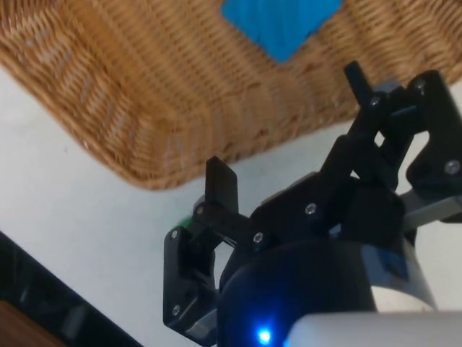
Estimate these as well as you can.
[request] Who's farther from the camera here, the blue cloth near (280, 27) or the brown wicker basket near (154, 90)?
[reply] brown wicker basket
